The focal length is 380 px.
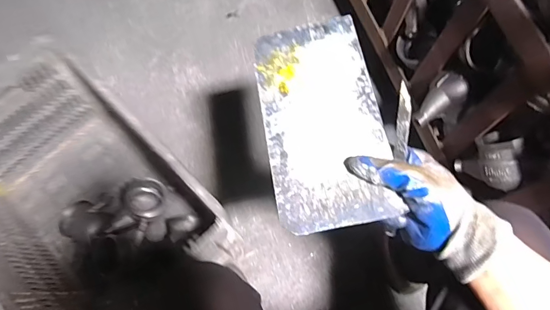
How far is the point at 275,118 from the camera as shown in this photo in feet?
1.337

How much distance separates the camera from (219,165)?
862 mm

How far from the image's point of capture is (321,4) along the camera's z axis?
3.369ft

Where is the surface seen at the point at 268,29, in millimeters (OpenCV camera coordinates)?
(-16, -319, 998)

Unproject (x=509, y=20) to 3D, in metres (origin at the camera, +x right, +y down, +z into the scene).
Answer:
(0.294, -0.168, 0.481)

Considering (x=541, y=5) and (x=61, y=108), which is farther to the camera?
(x=61, y=108)

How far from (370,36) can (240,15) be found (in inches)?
13.52

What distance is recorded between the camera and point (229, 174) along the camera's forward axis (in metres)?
0.853

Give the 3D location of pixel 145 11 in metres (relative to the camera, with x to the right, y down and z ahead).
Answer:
(-0.336, -0.370, 1.019)

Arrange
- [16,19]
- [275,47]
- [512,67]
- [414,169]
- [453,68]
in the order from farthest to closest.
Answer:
[16,19]
[453,68]
[512,67]
[275,47]
[414,169]

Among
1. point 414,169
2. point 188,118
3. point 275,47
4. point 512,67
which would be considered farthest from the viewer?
point 188,118

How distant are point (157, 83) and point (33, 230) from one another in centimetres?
42.4

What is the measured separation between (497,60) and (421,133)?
0.248 m

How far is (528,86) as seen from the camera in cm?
48.8

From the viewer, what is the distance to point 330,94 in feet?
1.361

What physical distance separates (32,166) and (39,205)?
0.086m

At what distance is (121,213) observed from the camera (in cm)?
77.4

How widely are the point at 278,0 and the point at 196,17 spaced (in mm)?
219

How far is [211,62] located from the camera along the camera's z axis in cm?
95.9

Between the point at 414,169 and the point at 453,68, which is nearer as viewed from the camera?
the point at 414,169

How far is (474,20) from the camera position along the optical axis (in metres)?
0.572

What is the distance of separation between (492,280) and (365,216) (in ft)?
0.391

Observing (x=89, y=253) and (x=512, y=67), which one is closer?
(x=512, y=67)
